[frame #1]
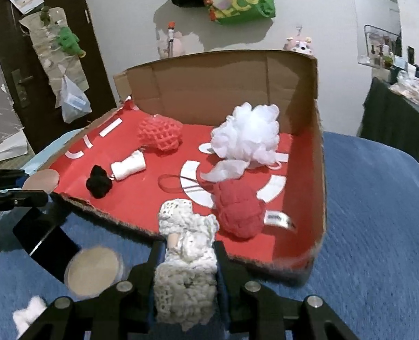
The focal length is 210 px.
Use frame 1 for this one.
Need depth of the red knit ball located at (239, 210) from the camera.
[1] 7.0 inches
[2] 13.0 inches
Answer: 1
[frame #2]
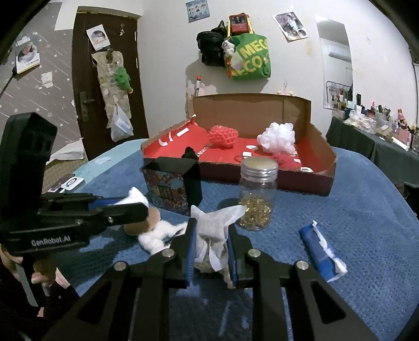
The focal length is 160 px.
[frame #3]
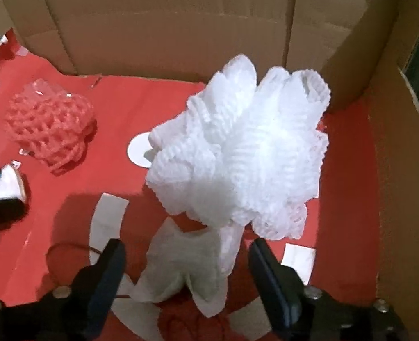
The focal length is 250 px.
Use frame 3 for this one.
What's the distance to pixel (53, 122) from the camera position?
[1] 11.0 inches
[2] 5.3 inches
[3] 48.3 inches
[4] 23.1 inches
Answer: 2
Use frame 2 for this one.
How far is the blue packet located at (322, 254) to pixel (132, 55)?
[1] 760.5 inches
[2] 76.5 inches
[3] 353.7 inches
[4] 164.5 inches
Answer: 2
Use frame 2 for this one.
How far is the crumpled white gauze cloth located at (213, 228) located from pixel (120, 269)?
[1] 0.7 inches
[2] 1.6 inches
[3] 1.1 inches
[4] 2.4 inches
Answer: 4
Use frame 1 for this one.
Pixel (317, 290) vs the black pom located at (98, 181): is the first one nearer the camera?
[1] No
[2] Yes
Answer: 2
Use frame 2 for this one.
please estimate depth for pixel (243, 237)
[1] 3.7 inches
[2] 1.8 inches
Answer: 1
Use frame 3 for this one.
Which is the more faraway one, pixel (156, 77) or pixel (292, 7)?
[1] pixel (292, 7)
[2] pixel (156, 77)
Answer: 2
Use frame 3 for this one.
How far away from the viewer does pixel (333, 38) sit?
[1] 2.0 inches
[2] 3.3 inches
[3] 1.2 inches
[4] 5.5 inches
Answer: 4
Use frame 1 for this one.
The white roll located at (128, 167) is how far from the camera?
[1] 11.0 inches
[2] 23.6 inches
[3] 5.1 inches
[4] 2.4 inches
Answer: 1
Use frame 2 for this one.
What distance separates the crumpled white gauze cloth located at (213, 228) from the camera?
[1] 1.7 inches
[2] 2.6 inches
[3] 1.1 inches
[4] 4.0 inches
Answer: 4
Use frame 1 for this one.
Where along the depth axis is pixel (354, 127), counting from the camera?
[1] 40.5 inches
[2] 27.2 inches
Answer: 1
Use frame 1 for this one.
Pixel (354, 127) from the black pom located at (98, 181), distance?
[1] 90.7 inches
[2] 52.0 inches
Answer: 2
